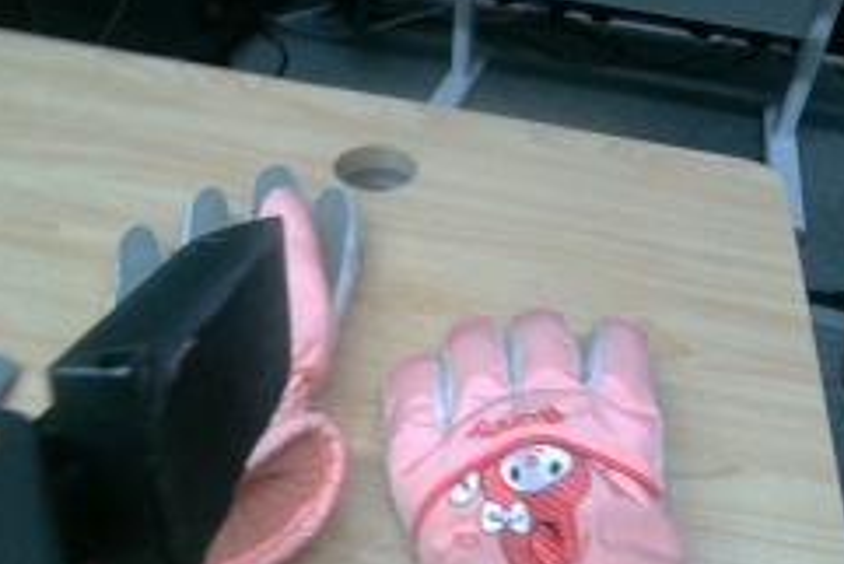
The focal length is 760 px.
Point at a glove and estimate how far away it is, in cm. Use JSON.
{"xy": [523, 418], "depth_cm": 26.5}
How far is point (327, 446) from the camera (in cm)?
25.7
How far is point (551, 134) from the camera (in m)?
0.508
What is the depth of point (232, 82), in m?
0.530
